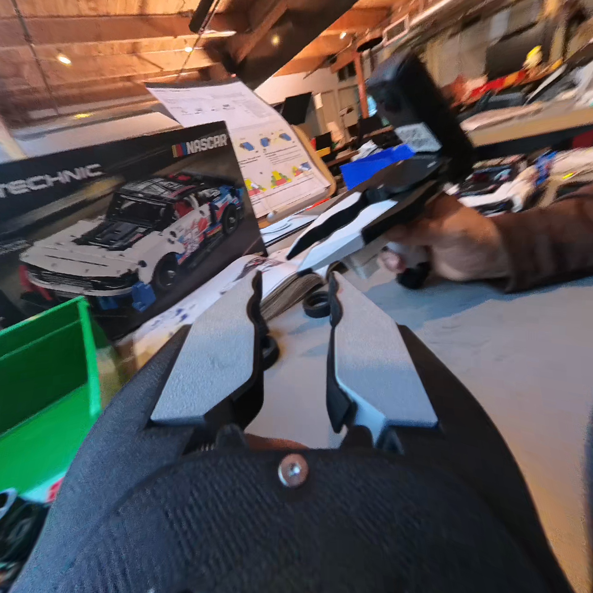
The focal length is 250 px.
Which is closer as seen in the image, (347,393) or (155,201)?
(347,393)

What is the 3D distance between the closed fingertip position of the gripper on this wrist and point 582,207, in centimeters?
27.0

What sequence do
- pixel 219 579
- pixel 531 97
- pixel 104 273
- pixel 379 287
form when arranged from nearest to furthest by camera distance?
pixel 219 579, pixel 379 287, pixel 104 273, pixel 531 97

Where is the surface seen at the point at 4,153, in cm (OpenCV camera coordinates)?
(-505.7, -248.4, 430.8)

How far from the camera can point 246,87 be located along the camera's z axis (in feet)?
2.44

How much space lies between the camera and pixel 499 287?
25.7 cm

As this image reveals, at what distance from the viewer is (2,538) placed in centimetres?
16.3

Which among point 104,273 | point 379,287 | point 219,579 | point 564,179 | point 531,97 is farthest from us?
point 531,97

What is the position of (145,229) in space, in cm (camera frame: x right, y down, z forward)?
(-24.4, -10.8, 40.3)

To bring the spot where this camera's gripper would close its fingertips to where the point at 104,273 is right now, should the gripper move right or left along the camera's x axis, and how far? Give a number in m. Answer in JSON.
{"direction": "left", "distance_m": 0.296}

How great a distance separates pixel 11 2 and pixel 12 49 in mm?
712

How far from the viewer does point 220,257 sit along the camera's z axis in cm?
48.4

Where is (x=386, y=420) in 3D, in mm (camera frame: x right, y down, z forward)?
(23, 31, 62)

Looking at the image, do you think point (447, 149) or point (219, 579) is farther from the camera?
point (447, 149)

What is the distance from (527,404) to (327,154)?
9.185 ft

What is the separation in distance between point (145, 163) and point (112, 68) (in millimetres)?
6918

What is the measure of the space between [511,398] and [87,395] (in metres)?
0.42

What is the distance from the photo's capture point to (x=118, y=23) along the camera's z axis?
3936 mm

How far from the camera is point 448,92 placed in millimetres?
3236

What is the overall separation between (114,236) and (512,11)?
768.7 centimetres

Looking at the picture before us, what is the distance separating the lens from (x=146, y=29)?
4.13m

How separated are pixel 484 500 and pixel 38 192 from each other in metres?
0.49

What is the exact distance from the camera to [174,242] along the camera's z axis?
0.43m

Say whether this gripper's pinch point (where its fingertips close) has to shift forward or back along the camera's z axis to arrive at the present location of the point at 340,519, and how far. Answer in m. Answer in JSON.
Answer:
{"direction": "back", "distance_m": 0.109}

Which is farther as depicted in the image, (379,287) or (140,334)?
(140,334)

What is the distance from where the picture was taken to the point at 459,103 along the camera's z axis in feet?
10.68

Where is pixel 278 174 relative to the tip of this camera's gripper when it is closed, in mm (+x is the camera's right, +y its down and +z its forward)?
(-46, -302, 494)
